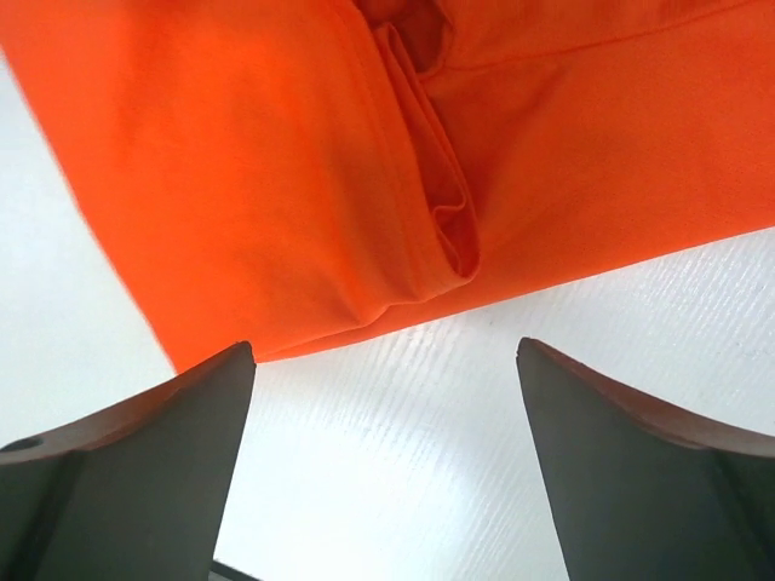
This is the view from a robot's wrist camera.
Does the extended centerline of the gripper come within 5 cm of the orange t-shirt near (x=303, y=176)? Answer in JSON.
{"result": true}
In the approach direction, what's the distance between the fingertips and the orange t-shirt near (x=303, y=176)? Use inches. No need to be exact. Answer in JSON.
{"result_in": 3}
